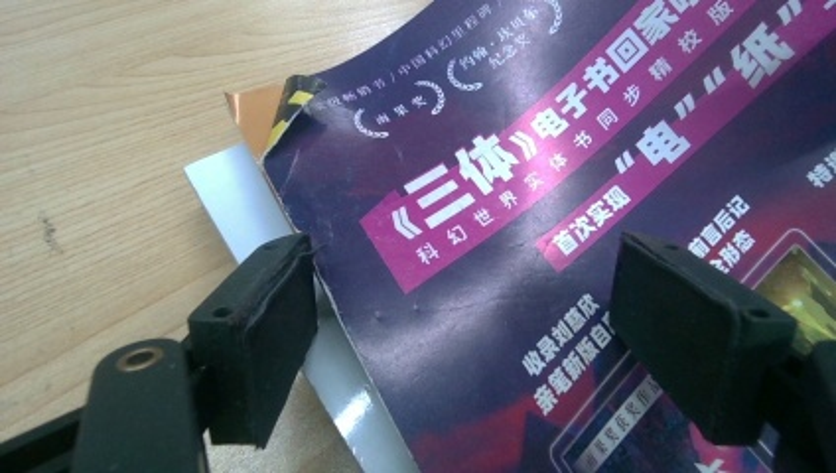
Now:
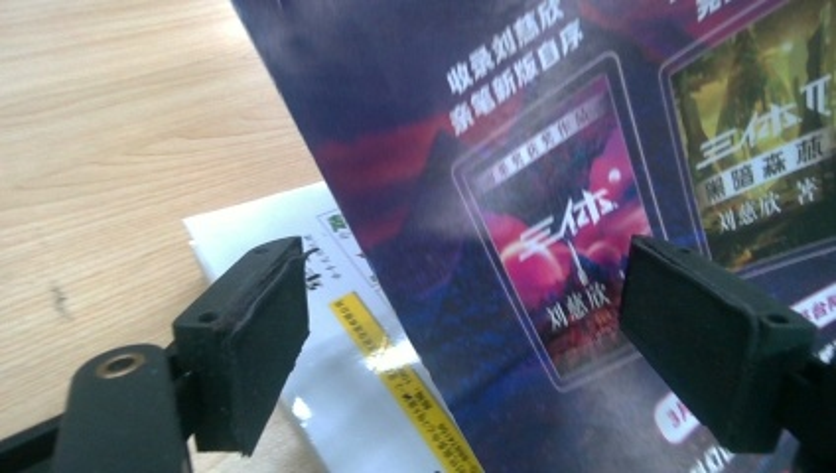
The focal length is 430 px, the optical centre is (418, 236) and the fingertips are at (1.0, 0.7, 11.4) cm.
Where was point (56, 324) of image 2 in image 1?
[45, 257]
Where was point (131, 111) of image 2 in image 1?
[122, 28]
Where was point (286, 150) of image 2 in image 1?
[294, 68]
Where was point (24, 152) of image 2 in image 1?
[9, 75]
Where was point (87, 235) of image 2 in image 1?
[77, 162]
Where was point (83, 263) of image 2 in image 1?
[74, 192]
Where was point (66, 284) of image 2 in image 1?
[55, 215]
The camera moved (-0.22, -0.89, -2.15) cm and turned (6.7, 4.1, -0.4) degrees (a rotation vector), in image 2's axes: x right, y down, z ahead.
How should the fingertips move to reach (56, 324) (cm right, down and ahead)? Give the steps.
Same point in image 1: (45, 257)
Lens distortion: small
Corrected for the turn = (45, 257) rotated by (-6.7, -4.1, 0.4) degrees = (-18, 308)
Parallax in x = -18 − 56 = -74 px
Pixels from centre = -18 − 418 = -436 px
Depth = (focal length × move right − pixels from centre × move ahead) / parallax = (430 × (-0.22) − (-436) × (-2.15)) / (-74) = (-94.6 − 937.4) / (-74) = -1032 / (-74) = 13.9 cm
Right of the camera ≈ -11.9 cm
Down from the camera ≈ 2.9 cm
From the fingertips = (right, down, depth) − fingertips = (-11.9, 2.9, 13.9) − (1.0, 0.7, 11.4) = (-12.9, 2.2, 2.5) cm
Would closing now pinch that exact spot? no
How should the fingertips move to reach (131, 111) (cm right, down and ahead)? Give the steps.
Same point in image 1: (122, 28)
Lens distortion: small
Corrected for the turn = (122, 28) rotated by (-6.7, -4.1, 0.4) degrees = (92, 76)
Parallax in x = 92 − 131 = -39 px
Pixels from centre = 92 − 418 = -326 px
Depth = (focal length × move right − pixels from centre × move ahead) / parallax = (430 × (-0.22) − (-326) × (-2.15)) / (-39) = (-94.6 − 700.9) / (-39) = -795.5 / (-39) = 20.4 cm
Right of the camera ≈ -13.8 cm
Down from the camera ≈ -6.0 cm
From the fingertips = (right, down, depth) − fingertips = (-13.8, -6.0, 20.4) − (1.0, 0.7, 11.4) = (-14.8, -6.7, 9.0) cm
Would closing now pinch that exact spot? no
